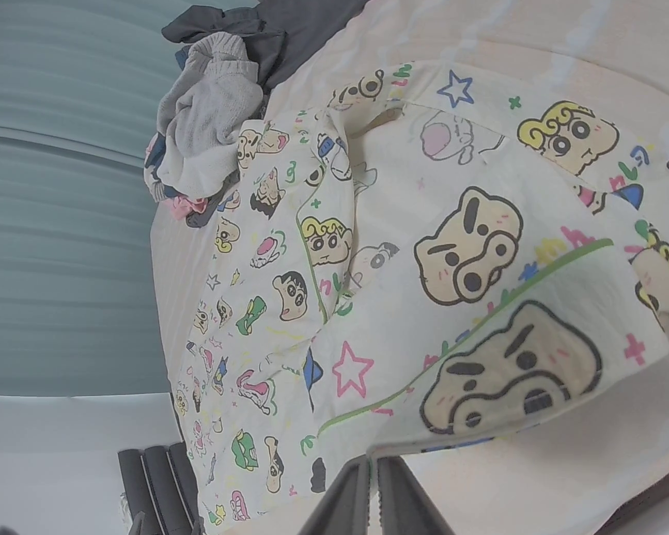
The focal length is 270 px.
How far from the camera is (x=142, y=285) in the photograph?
4.891 feet

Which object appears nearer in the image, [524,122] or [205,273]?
[524,122]

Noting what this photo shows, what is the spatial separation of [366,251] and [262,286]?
0.405 ft

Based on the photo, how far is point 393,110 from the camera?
0.19 m

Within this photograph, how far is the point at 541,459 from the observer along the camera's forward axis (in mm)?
77

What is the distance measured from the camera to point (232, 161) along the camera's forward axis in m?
0.38

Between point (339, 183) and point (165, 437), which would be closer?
point (339, 183)

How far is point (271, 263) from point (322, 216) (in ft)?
0.27

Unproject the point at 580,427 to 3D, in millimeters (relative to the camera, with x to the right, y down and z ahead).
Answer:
(103, 63, 71)

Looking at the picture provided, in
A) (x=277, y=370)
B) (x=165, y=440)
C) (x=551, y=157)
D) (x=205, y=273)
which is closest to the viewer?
(x=551, y=157)

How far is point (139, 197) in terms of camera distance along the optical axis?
1.27 meters

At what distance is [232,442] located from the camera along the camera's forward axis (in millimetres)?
245

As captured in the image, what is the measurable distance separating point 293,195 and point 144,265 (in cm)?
163.8

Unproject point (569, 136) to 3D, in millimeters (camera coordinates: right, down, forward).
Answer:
(109, -69, 96)

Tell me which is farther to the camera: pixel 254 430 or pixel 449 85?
pixel 254 430

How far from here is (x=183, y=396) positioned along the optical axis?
1.440 feet

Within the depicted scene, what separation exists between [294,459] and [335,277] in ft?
0.46

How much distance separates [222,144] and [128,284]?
1.55 m

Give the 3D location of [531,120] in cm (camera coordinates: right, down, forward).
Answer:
(9.7, -8.1, 10.9)

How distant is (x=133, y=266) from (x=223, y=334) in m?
1.53

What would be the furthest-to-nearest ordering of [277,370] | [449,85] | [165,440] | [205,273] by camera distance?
1. [165,440]
2. [205,273]
3. [277,370]
4. [449,85]

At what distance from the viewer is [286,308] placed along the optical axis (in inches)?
8.71

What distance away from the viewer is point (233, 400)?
0.26 metres
